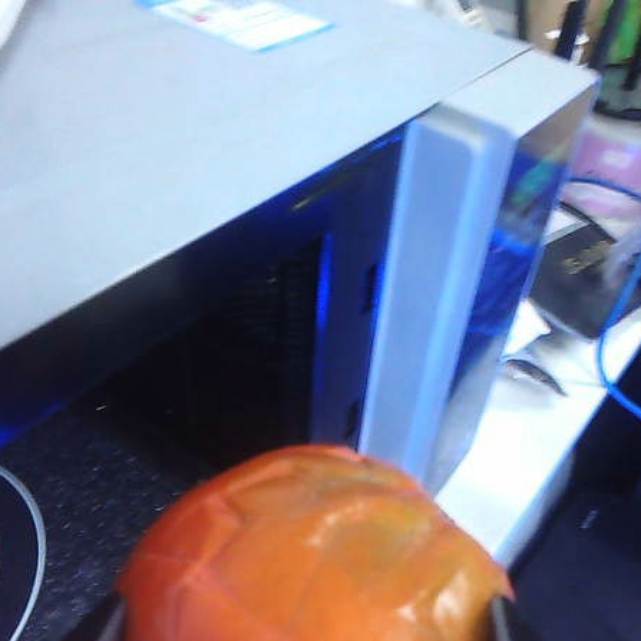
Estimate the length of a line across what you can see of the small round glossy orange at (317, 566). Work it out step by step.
Actual span ≈ 6.0 cm
Endpoints: (126, 566), (499, 566)
Apparent span = 499 - 126 = 373 px
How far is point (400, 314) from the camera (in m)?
0.268
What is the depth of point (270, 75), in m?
0.214
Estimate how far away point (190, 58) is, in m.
0.215
